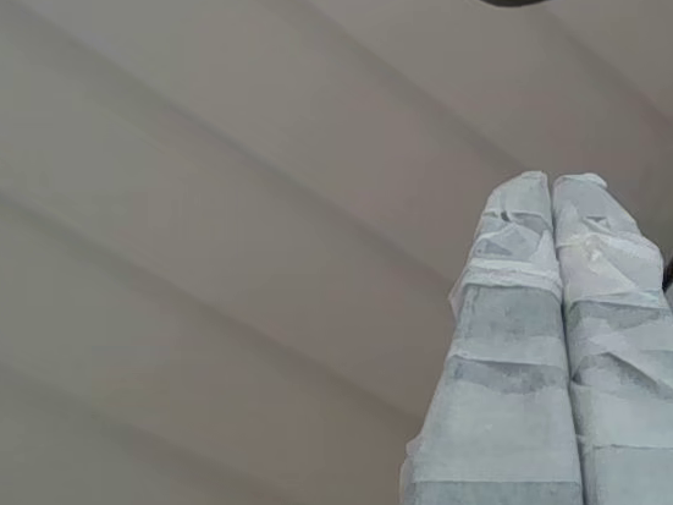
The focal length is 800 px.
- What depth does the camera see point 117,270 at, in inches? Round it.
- 17 inches
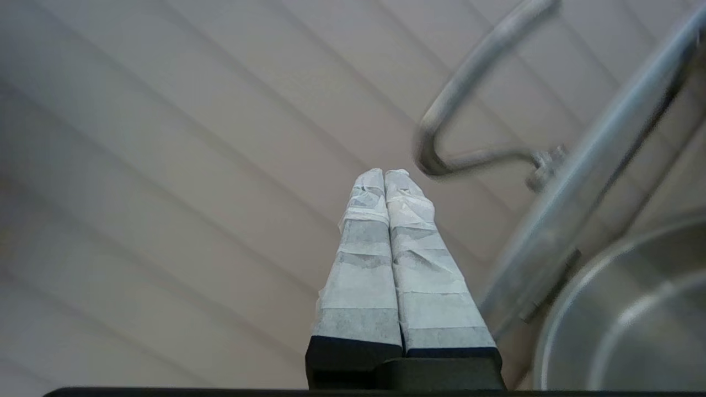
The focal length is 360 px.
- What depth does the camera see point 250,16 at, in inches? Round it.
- 15 inches
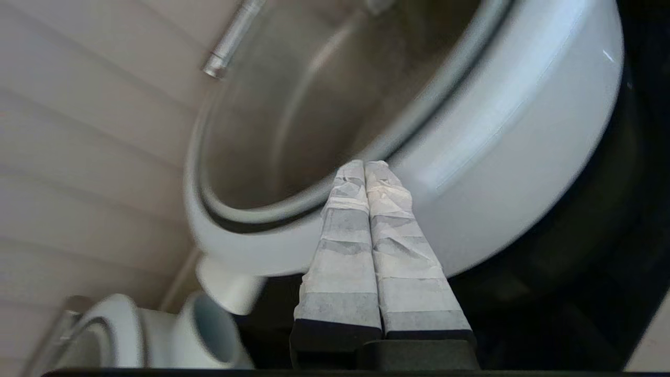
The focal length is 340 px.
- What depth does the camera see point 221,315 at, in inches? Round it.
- 11 inches
